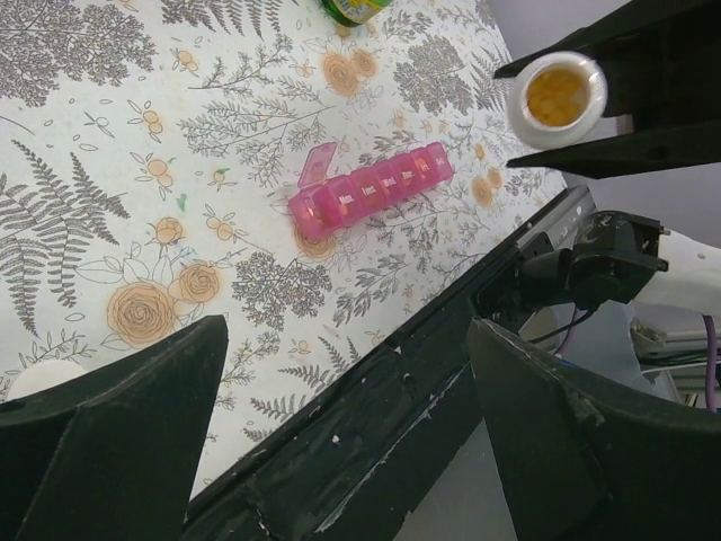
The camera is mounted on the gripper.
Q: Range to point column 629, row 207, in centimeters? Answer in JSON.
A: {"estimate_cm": 69.4}
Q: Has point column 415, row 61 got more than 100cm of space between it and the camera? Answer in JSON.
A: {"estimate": false}
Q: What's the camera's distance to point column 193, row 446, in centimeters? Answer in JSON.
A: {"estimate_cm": 11.9}
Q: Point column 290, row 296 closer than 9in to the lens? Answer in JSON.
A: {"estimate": false}
